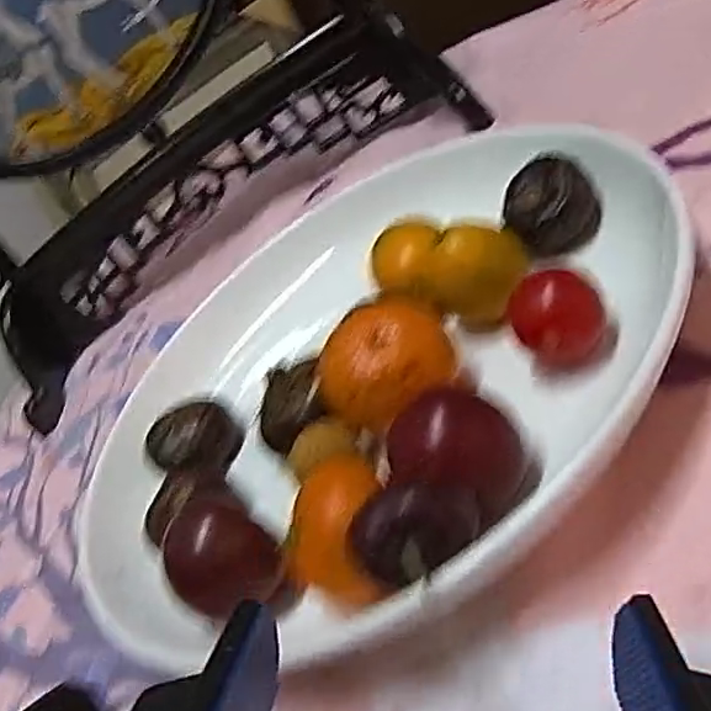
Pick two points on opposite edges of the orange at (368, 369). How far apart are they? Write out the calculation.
Real size ≈ 4.7 cm
Opposite edges: (324, 403), (439, 316)
Apparent size = √((439 - 324)² + (403 - 316)²) = 144 px
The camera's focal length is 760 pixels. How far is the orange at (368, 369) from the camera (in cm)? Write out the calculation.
Distance from the camera = focal length · real size / apparent size = 760 · 4.7 / 144 = 24.8 cm
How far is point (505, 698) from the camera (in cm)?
17.9
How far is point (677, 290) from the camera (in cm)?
19.1
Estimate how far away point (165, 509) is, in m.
0.265
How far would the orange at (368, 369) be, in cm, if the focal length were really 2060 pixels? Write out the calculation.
Distance from the camera = focal length · real size / apparent size = 2060 · 4.7 / 144 = 67.2 cm
